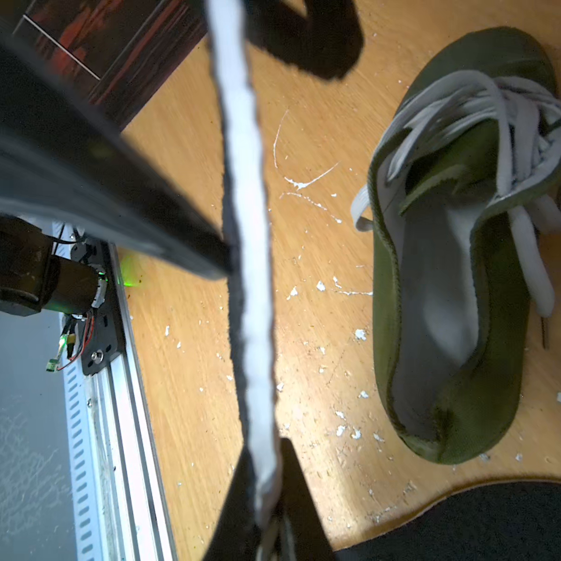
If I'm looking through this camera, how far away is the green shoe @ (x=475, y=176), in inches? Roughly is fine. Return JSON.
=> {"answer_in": 7}
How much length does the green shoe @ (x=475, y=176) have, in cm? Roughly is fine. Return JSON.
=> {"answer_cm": 26}
